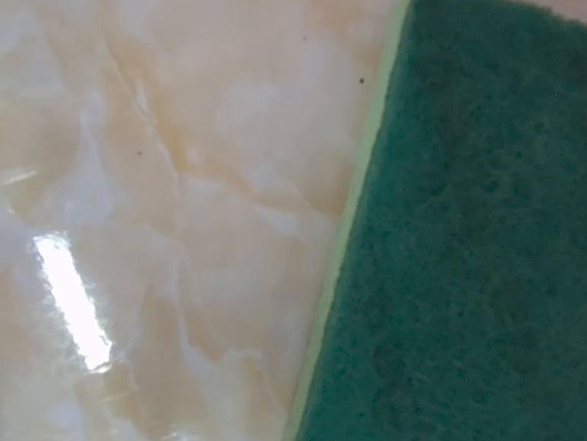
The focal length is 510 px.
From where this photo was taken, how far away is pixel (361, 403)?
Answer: 10.0 centimetres
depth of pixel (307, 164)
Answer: 11.4 centimetres
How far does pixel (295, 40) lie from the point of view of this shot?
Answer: 11.2 centimetres
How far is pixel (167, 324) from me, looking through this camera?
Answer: 11.7 centimetres
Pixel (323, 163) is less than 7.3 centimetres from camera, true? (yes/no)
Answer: No
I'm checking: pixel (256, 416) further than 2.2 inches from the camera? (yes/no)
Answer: Yes
